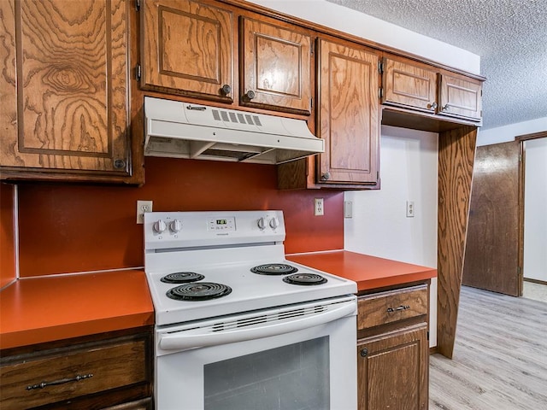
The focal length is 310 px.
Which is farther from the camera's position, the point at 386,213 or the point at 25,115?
the point at 386,213

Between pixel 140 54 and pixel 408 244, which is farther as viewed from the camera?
pixel 408 244

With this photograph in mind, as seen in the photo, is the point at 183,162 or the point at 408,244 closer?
the point at 183,162

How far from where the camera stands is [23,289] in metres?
1.19

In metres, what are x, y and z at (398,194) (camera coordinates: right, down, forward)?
(0.95, -0.08, 2.37)

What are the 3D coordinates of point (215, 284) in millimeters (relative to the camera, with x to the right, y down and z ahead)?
(-228, 312, 1239)

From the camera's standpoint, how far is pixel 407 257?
2420mm

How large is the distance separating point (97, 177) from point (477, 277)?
5.05 meters

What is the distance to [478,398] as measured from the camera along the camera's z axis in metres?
1.99

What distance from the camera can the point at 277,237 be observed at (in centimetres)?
176

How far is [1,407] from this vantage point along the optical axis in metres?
0.82

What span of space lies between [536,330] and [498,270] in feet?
4.71

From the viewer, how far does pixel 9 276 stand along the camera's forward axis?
49.8 inches

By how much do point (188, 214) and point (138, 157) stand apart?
390 millimetres

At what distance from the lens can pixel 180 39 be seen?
1354 mm

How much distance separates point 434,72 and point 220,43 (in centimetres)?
141

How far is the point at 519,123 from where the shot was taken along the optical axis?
4.68 m

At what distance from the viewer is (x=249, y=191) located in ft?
5.98

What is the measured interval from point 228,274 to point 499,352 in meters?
2.51

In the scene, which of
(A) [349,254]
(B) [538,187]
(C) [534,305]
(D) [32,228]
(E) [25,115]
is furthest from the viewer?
(B) [538,187]

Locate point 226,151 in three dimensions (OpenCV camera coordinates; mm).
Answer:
(-243, -279, 1638)

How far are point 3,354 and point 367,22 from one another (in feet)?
7.87

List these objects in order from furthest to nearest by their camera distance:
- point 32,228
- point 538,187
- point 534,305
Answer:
point 538,187
point 534,305
point 32,228
